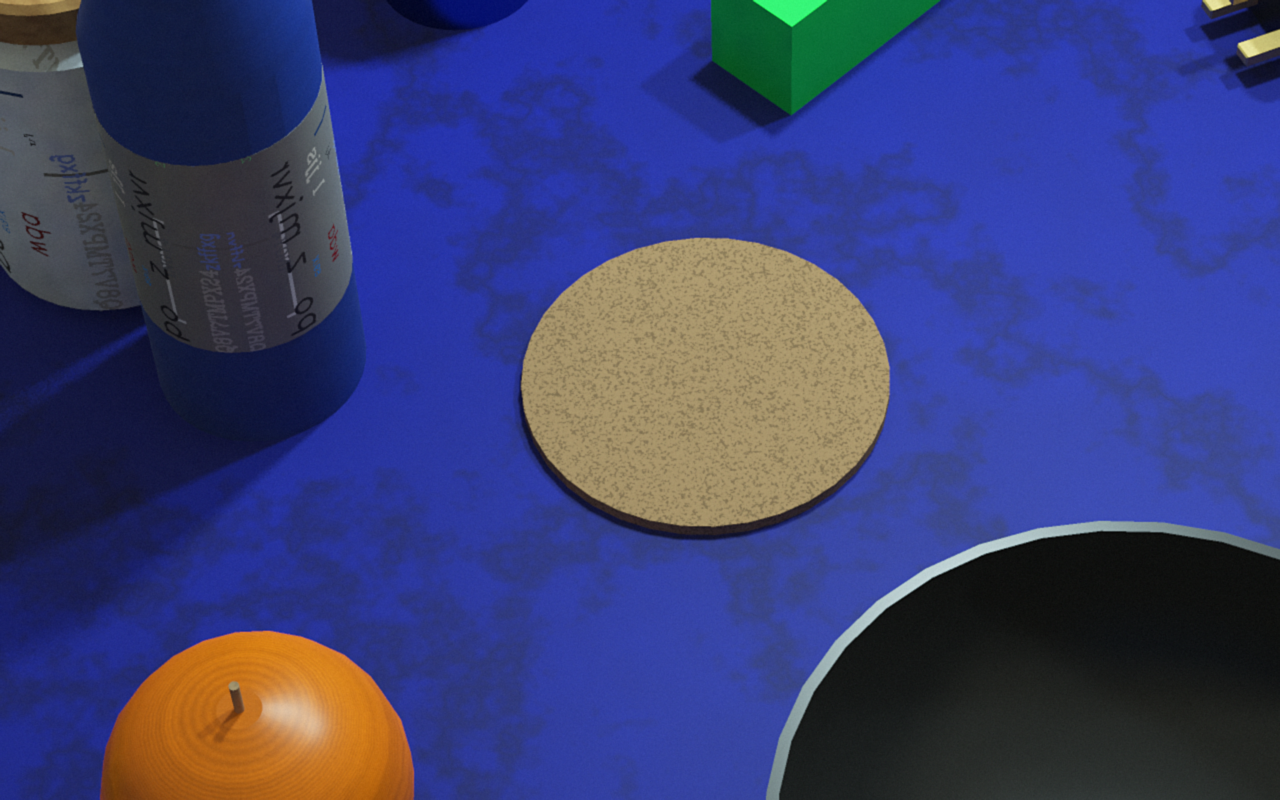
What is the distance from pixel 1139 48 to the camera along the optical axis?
0.975 m

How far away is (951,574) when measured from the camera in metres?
0.788

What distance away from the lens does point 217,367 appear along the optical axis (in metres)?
0.866

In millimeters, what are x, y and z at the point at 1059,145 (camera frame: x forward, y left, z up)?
(951, -126, 77)

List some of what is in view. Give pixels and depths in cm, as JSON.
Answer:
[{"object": "coaster", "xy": [705, 386], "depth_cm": 89.3}]

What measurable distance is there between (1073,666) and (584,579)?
0.137m

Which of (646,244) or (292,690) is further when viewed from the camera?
(646,244)

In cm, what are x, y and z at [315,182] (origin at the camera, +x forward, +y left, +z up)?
(82.9, 8.5, 5.7)

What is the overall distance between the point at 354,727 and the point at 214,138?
0.503 feet

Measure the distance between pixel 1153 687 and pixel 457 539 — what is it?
19.4 centimetres

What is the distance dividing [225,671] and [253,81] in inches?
5.77

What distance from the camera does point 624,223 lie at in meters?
0.937

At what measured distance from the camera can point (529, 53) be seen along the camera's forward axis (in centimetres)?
98.2

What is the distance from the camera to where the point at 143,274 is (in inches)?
33.49

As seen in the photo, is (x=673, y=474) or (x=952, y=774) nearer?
(x=952, y=774)

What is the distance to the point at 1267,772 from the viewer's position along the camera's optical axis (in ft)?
2.626

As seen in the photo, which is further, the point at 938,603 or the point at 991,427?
the point at 991,427

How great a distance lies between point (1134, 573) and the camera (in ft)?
2.626
